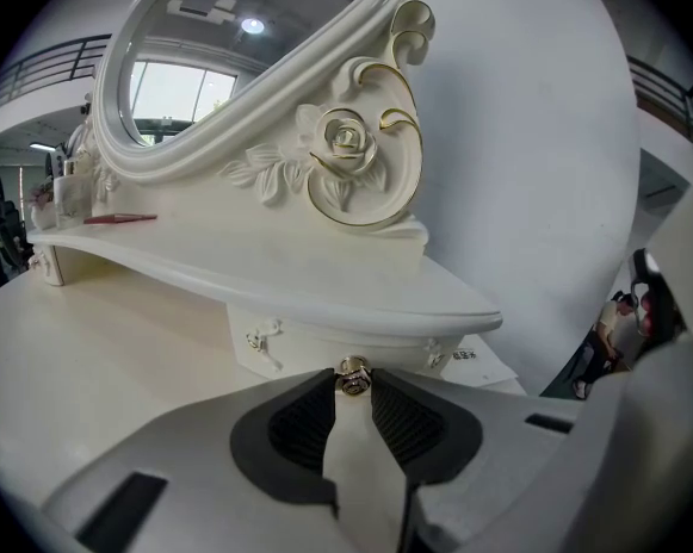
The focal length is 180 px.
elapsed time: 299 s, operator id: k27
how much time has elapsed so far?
299 seconds have elapsed.
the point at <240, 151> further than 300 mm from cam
no
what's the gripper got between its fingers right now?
it's at a small metallic knob on the front of a white drawer.
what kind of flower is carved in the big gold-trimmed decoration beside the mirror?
rose
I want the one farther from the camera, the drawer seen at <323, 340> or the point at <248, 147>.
point at <248, 147>
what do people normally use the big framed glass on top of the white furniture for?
it's a mirror, used for looking at your own reflection.
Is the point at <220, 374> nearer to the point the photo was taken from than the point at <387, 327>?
no
